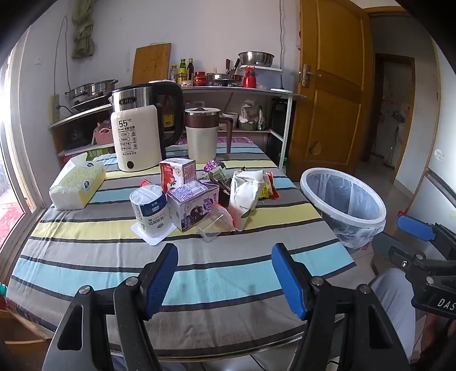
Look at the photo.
1. Which border of the frame, left or right, lies nearest the tissue pack?
Left.
2. If a plate must go to the right of both the lidded jug and the tissue pack in the image, which one must it go beside, the lidded jug or the tissue pack?
The lidded jug.
